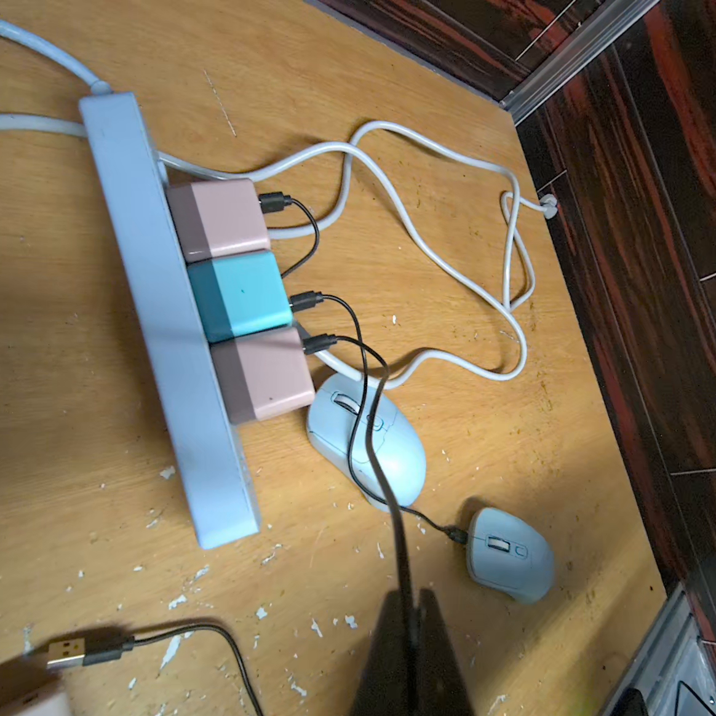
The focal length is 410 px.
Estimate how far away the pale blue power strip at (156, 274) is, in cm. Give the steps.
Actual size ≈ 21.7 cm
Opposite edges: (105, 94), (233, 541)
Size in pixels = √((233 - 105)² + (541 - 94)²) = 465 px
Depth = focal length · actual size / size in pixels = 410 · 21.7 / 465 = 19.1 cm
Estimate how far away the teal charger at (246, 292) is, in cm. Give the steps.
Actual size ≈ 4.4 cm
Opposite edges: (197, 305), (283, 283)
Size in pixels = √((283 - 197)² + (305 - 283)²) = 89 px
Depth = focal length · actual size / size in pixels = 410 · 4.4 / 89 = 20.3 cm
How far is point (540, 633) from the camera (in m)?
0.383
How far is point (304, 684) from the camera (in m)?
0.242
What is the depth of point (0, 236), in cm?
20.4
